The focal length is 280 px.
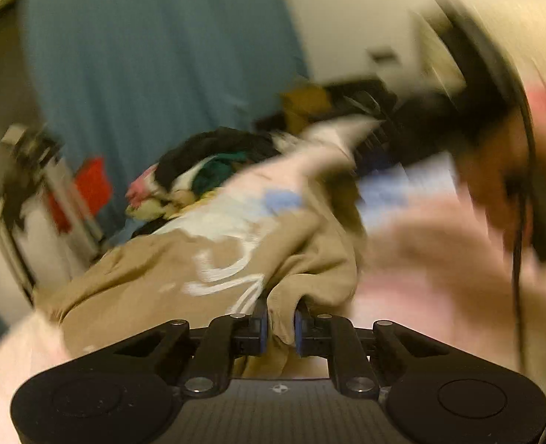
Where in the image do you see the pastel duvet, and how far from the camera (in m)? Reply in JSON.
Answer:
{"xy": [426, 291], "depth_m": 0.212}

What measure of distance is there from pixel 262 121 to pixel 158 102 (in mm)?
686

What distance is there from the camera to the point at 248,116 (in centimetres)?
168.9

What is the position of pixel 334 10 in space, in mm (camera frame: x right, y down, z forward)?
(400, -1452, 1453)

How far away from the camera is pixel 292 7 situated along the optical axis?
1682 millimetres

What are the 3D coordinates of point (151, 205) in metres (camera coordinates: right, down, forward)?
(-0.553, -0.080, 1.177)

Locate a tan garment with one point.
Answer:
(168, 269)

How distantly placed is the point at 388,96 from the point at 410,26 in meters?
0.48

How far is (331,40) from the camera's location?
1.62 m

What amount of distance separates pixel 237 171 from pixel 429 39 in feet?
3.98

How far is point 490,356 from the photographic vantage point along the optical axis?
0.14m

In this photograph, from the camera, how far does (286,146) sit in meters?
1.34

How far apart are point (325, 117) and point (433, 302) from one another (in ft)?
3.64

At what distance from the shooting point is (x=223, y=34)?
1.44m

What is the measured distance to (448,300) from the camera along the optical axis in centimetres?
19.4

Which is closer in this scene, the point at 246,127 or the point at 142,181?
the point at 142,181

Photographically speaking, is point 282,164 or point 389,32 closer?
point 282,164

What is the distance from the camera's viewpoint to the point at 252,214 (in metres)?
0.42

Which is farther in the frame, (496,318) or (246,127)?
(246,127)
